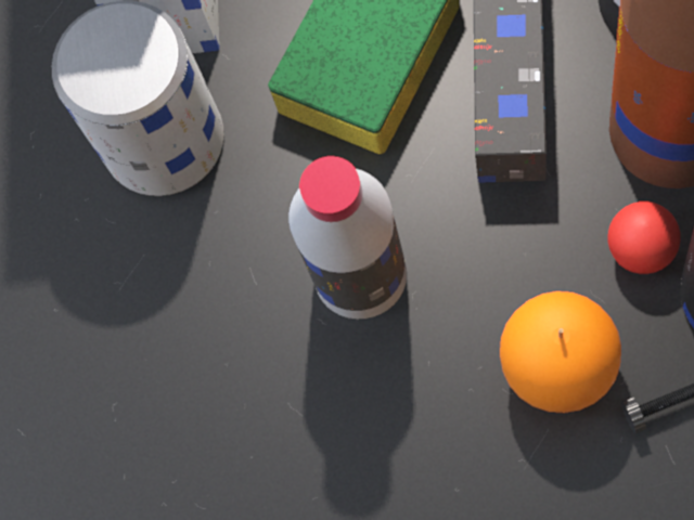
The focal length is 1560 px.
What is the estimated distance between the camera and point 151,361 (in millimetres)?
892

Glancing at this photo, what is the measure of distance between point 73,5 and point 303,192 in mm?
286

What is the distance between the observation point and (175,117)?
845 millimetres

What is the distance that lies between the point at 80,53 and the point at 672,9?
1.046ft

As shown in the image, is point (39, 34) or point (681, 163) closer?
point (681, 163)

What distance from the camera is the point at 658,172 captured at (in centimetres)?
87.2

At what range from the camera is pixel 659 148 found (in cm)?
84.2

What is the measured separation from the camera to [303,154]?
3.030 feet

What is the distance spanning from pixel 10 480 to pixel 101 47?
24.8cm

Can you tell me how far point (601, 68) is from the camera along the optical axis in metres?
0.92

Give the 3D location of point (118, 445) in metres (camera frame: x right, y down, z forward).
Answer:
(-0.128, 0.104, 0.877)

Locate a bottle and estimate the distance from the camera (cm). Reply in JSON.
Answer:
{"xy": [348, 238], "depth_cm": 78.5}

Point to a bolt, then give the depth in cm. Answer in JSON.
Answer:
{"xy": [655, 405], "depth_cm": 83.6}

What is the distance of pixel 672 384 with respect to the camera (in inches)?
33.51

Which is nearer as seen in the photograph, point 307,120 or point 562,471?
point 562,471

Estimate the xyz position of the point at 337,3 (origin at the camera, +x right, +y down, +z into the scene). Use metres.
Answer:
(-0.005, -0.150, 0.914)

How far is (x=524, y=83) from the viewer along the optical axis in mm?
876

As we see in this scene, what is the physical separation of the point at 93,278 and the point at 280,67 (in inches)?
6.48
